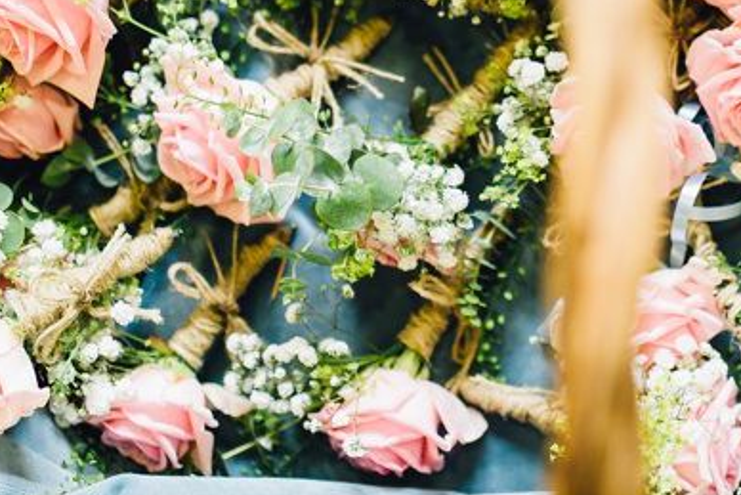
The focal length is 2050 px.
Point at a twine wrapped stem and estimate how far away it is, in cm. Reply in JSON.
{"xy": [81, 289], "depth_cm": 65.5}
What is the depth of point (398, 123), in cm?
68.3
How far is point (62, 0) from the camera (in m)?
0.635
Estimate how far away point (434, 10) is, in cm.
69.5
